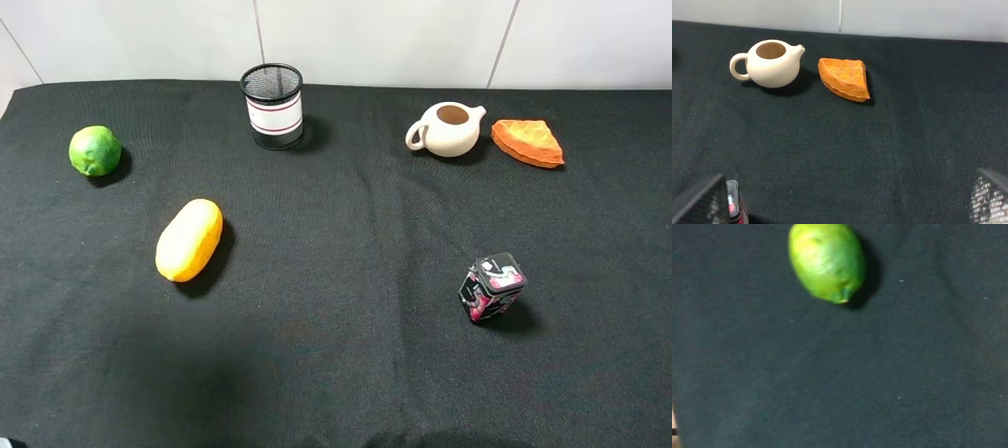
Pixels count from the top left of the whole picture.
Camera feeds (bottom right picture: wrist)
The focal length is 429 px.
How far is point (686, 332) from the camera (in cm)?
44.2
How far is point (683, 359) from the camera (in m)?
0.440
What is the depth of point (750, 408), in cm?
42.5
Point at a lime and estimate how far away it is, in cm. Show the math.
Position in the image: (826, 259)
Endpoints: (789, 261), (865, 261)
Size in pixels = 865 - 789 = 76 px
Actual size ≈ 6.7 cm
Distance from the camera = focal length × actual size / size in pixels = 429 × 6.7 / 76 = 37.8 cm
